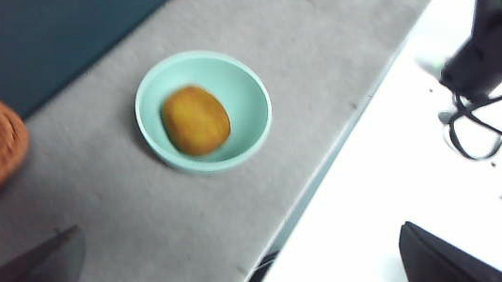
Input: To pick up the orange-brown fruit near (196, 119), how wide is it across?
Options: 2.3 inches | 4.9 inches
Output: 2.3 inches
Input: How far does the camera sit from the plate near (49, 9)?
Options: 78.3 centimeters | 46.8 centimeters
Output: 46.8 centimeters
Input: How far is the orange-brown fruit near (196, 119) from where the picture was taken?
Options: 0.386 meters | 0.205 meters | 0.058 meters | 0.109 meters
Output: 0.386 meters
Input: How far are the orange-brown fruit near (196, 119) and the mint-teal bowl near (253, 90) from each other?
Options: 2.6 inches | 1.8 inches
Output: 2.6 inches
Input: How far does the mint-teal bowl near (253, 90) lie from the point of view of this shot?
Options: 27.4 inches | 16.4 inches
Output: 16.4 inches
